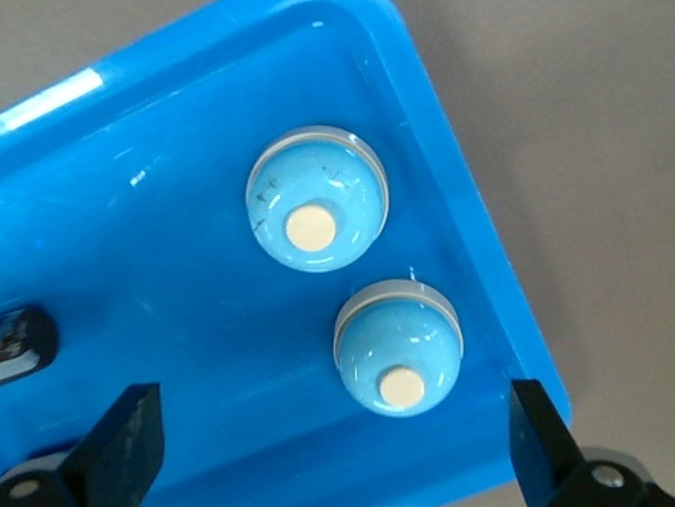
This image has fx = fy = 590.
Q: Given the gripper's current pointing direction, how far ahead of the fingertips is the blue tray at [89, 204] in inches?
A: 4.8
Q: How big is the sideways gap from the hand to the blue tray, and which way in inches? Positive means right.
A: -4.8
Q: in my own camera frame should I move up or down so I'm pointing straight at the blue tray
A: up
